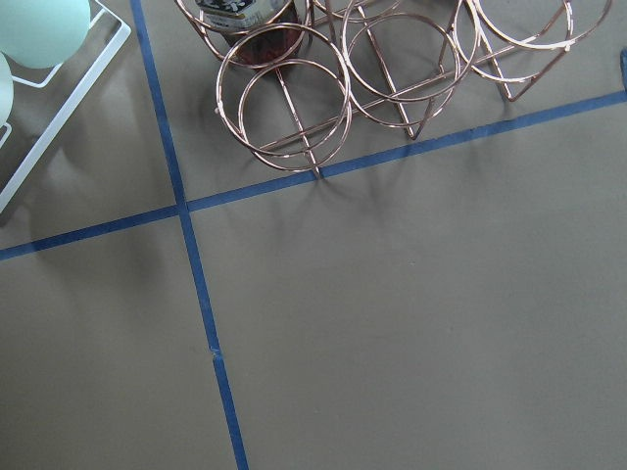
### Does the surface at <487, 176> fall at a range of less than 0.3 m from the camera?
Nope

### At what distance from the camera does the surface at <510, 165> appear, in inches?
15.3 in.

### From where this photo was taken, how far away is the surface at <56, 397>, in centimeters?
The camera is 42.2 cm from the surface at <56, 397>.

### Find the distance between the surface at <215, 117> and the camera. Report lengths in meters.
I'd estimate 0.413 m.

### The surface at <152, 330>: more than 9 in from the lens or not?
Yep

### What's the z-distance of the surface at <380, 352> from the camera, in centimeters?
39.7 cm.

